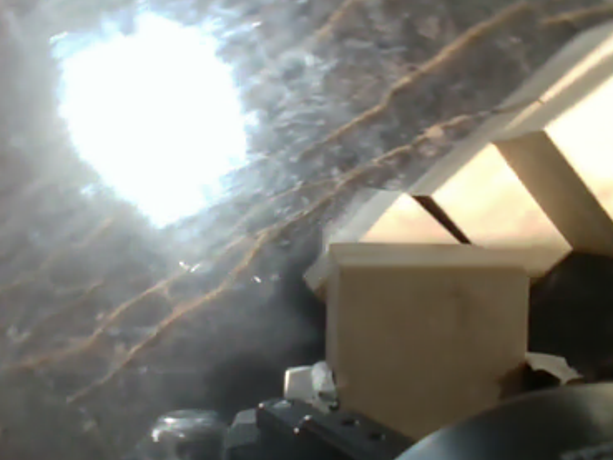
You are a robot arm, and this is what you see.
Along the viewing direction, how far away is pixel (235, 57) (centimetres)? 30.2 centimetres
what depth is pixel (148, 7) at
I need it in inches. 11.7 inches
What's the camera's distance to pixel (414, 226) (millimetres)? 263 millimetres
